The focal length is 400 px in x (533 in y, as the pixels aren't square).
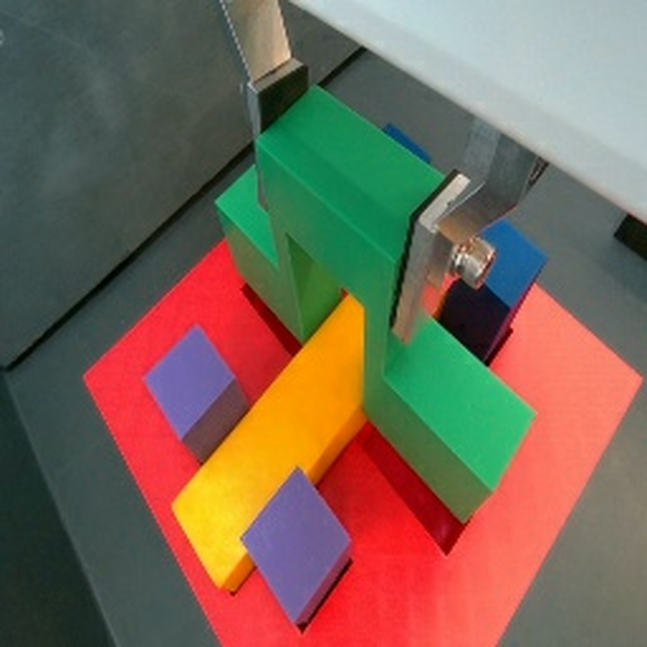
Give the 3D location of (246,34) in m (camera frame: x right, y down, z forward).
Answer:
(-0.024, -0.075, 0.134)

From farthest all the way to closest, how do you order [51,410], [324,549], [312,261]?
[51,410] > [312,261] > [324,549]

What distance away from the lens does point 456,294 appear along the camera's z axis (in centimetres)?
20.1

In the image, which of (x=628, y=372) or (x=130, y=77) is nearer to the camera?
(x=628, y=372)

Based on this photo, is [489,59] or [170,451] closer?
[489,59]

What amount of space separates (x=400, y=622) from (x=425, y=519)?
57 mm

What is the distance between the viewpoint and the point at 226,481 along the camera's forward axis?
0.181m

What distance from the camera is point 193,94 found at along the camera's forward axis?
0.339 m

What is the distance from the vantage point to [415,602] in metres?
0.183

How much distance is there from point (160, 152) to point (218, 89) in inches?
2.65

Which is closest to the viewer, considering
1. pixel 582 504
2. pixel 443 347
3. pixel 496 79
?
pixel 496 79

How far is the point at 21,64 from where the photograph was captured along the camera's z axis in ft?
0.927

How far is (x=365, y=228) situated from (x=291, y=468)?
0.314 feet

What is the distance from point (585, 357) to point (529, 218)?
134 mm

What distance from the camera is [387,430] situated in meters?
0.196

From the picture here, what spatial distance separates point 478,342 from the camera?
0.671ft

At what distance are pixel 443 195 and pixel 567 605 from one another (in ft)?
0.702

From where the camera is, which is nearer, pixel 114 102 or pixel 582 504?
pixel 582 504

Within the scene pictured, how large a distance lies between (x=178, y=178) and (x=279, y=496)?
261mm

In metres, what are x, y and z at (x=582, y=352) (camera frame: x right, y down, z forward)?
(0.151, 0.011, 0.222)

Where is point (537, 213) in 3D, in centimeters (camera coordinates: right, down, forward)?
(18.4, -7.0, 32.7)

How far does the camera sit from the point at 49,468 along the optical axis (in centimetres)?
27.5

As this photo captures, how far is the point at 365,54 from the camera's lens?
16.45 inches
